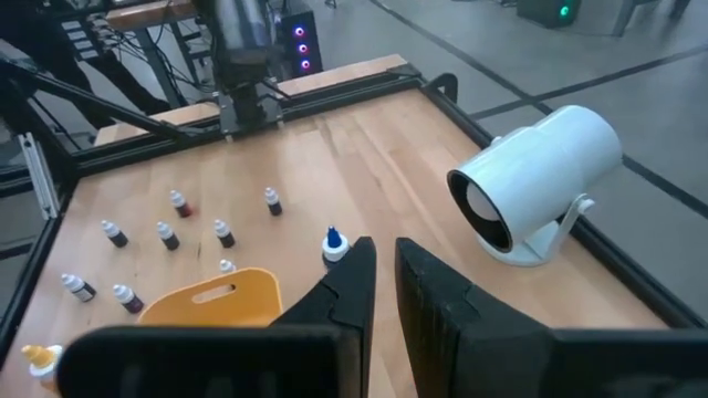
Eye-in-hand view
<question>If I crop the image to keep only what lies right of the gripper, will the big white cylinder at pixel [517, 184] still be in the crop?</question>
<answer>yes</answer>
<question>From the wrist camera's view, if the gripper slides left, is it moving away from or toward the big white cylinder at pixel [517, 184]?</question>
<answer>away from</answer>
